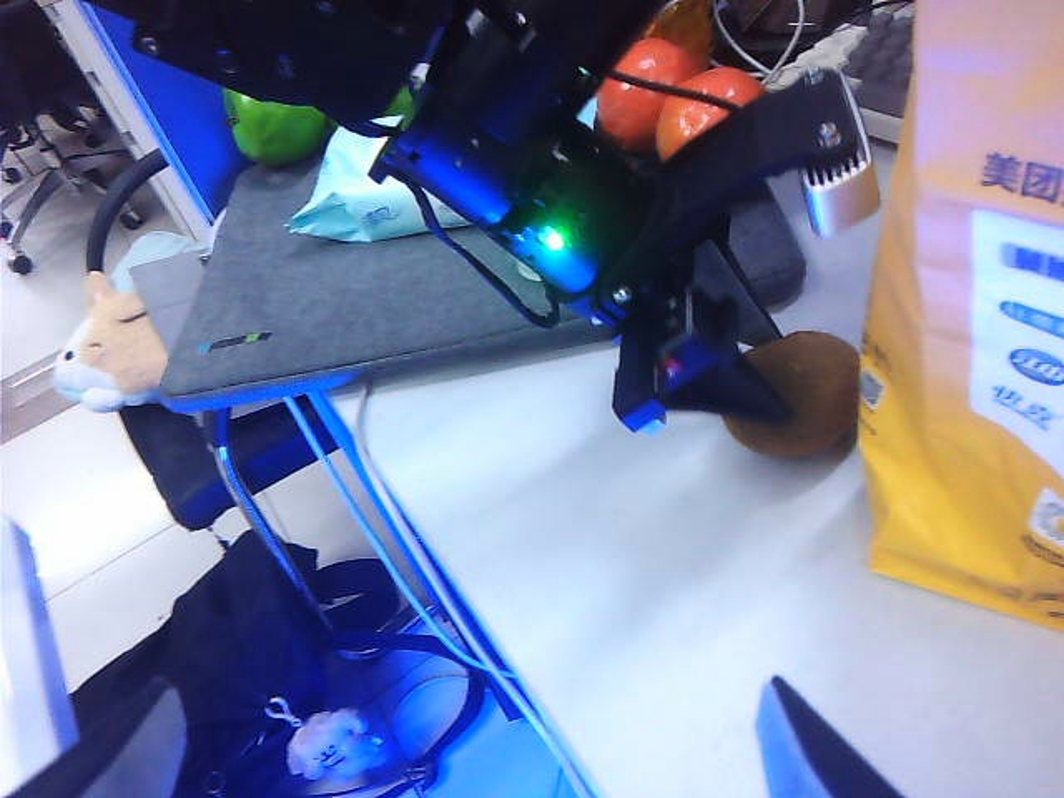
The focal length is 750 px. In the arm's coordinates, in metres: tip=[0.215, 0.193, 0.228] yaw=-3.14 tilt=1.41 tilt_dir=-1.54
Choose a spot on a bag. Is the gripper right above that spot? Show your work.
Bag: at (961, 364)
Spot straight below the gripper: below the picture
Error right in the picture ≈ 0.118 m
Error up in the picture ≈ 0.131 m
Picture right, in the arm's axes = (cos(yaw), sin(yaw)) = (cos(-3.14), sin(-3.14)) = (-1.000, -0.002)
Picture up, in the arm's axes = (-sin(yaw), cos(yaw)) = (0.002, -1.000)
Move = error right × picture right + error up × picture up = 0.118 × (-1.000, -0.002) + 0.131 × (0.002, -1.000) = (-0.118, -0.131) m
Target = tip + move = (0.215, 0.193) + (-0.118, -0.131) = (0.097, 0.062) m
Distance to move = √((-0.118)² + (-0.131)²) = 0.176 m
Lined up (within 0.02 m)? 0.176 ≥ 0.02, so no
